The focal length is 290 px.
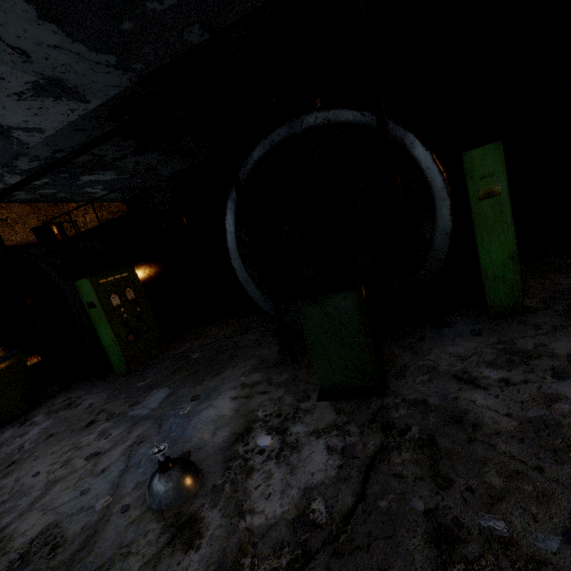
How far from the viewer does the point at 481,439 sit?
8.11 feet

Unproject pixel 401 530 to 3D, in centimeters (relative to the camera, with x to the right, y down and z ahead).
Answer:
(81, 171, 199)

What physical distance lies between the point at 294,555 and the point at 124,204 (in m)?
21.6

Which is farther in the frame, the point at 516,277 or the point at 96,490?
the point at 516,277

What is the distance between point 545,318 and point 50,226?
1093cm

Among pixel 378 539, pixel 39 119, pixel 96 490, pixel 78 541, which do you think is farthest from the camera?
pixel 39 119

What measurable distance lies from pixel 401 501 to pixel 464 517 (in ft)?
1.36

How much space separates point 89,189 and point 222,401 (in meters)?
15.1

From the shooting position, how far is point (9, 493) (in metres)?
3.75

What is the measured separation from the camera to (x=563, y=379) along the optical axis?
2.80 meters

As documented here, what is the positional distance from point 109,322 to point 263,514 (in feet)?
18.9

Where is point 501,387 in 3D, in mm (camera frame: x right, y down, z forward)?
(2245, 1060, 2963)

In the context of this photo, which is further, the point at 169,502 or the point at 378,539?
the point at 169,502

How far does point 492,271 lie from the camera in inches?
162

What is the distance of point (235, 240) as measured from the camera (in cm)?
506

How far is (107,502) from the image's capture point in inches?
121

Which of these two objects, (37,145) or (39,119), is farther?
(37,145)

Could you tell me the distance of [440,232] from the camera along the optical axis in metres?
4.14

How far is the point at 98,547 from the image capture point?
8.48 feet

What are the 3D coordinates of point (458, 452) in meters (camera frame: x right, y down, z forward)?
(1.46, 1.42, 2.42)

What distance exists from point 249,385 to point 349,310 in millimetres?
2272

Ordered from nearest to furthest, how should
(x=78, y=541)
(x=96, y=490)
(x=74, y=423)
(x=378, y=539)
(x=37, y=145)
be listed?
(x=378, y=539), (x=78, y=541), (x=96, y=490), (x=74, y=423), (x=37, y=145)

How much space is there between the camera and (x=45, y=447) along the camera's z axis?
4645 mm
